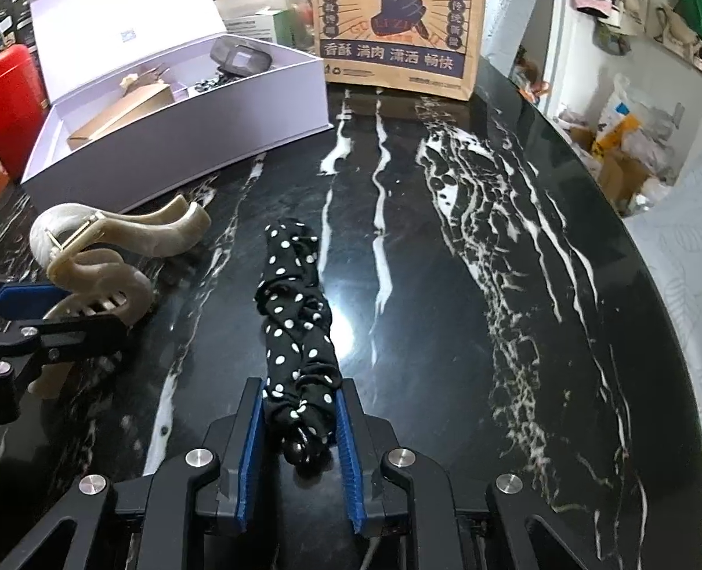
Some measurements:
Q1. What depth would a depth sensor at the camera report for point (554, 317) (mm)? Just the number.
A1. 152

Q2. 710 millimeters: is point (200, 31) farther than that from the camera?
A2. no

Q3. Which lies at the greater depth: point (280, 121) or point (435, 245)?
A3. point (280, 121)

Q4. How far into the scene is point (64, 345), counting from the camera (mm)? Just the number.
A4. 101

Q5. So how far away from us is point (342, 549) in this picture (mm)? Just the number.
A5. 95

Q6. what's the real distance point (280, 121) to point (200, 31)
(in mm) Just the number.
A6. 234

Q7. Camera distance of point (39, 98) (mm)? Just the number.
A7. 239

